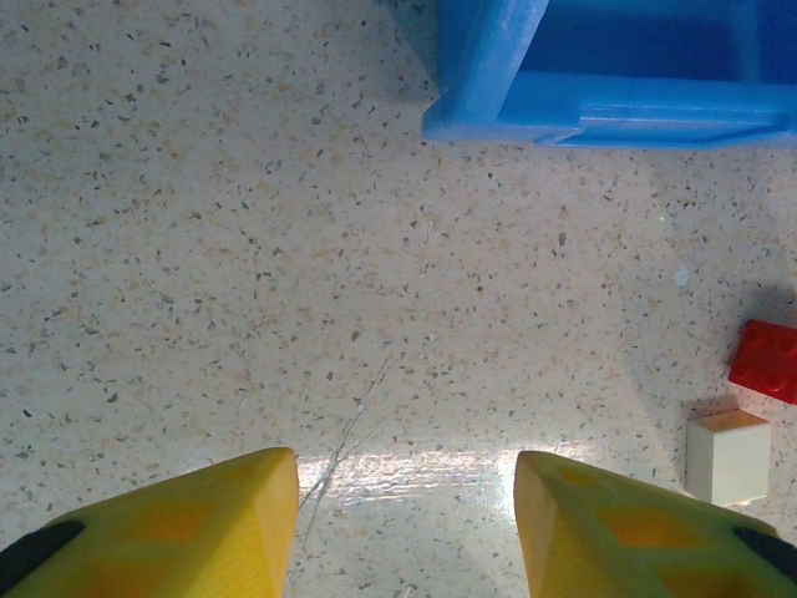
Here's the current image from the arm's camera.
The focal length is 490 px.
Is the red lego at (765, 364) sitting left or right of the fingertips?

In this image, the red lego at (765, 364) sits on the gripper's right.

What forward advance puts the fingertips level with the red lego at (765, 364)? Round it.

The fingertips would come level with the red lego at (765, 364) after a forward move of 4 inches.

